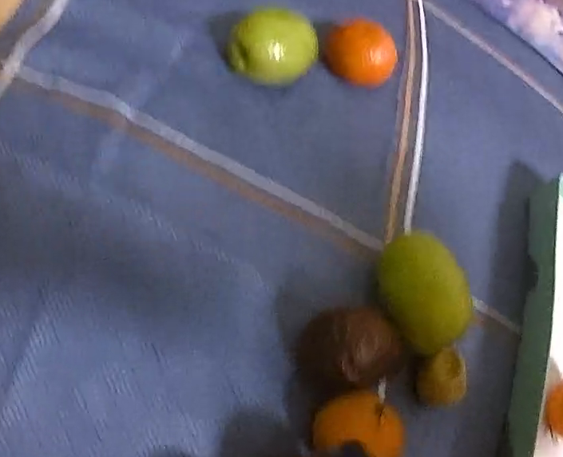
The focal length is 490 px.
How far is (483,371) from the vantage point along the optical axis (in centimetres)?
22.6

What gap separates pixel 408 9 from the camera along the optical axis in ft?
1.07

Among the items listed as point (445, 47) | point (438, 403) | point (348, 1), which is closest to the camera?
point (438, 403)

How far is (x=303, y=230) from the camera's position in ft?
0.69

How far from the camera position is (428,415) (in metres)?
0.20

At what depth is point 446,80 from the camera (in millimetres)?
304

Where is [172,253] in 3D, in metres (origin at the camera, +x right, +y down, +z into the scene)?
(-0.041, 0.009, 0.182)

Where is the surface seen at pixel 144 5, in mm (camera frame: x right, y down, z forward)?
(-63, -118, 231)

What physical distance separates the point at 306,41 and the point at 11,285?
17.2 centimetres

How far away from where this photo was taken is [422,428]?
199mm

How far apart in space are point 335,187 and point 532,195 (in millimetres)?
156

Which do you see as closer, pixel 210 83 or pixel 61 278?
pixel 61 278

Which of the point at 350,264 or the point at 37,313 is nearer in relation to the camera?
the point at 37,313

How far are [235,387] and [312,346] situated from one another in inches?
1.25

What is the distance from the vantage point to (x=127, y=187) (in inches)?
7.33

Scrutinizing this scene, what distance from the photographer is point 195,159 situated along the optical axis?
20.4 centimetres

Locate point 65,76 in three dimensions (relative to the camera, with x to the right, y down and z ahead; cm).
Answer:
(-9.1, -7.1, 19.6)

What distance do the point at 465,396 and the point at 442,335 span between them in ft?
0.17

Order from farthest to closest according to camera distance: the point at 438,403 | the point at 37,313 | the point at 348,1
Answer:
the point at 348,1
the point at 438,403
the point at 37,313

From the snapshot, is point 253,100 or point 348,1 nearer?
point 253,100

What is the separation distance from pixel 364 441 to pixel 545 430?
0.15 m

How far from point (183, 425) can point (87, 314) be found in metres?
0.05

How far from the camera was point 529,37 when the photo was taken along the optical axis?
40.2cm
